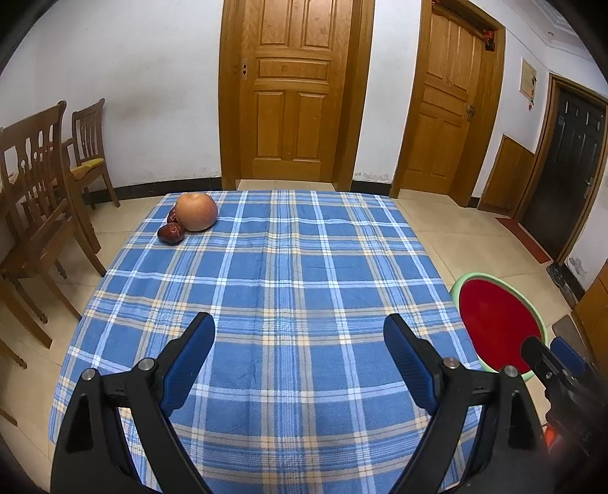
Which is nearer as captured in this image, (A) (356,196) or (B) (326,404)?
(B) (326,404)

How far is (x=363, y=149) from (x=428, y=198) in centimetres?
85.8

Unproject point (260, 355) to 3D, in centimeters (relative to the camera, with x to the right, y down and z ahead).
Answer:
(-4.2, 10.8, 22.4)

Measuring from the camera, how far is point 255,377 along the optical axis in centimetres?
20.4

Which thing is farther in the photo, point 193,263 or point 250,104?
point 250,104

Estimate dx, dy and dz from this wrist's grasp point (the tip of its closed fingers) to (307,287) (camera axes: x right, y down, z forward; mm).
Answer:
(8, 12, 171)

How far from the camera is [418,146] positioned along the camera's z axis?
171.5 cm

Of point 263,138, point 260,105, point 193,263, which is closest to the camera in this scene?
point 193,263

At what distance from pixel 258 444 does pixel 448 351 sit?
0.237 meters

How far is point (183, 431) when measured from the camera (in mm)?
147

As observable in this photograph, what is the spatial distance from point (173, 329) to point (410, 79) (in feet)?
6.070

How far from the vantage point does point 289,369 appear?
21.4cm

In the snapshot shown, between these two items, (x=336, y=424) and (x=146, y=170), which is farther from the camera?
(x=146, y=170)

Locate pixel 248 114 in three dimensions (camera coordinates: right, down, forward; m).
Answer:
(-0.392, -1.023, 1.499)

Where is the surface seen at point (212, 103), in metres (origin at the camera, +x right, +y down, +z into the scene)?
(-0.576, -0.960, 1.218)

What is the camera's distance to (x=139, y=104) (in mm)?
1086

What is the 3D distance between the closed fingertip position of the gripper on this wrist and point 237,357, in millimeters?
133

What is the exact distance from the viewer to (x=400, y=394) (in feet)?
0.633

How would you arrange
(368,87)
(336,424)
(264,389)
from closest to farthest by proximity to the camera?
(336,424) < (264,389) < (368,87)

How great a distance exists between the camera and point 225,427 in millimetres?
159

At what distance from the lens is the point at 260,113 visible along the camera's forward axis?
1506mm

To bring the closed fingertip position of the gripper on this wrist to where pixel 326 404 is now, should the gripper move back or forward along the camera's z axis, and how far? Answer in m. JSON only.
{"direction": "forward", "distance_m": 0.057}

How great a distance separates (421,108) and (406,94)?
352mm

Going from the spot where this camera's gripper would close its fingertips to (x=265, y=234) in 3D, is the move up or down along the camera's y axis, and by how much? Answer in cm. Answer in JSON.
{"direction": "up", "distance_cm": 6.3}

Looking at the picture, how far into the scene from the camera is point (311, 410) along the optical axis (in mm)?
182

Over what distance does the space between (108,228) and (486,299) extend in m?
2.026

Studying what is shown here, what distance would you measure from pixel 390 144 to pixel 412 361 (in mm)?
1776
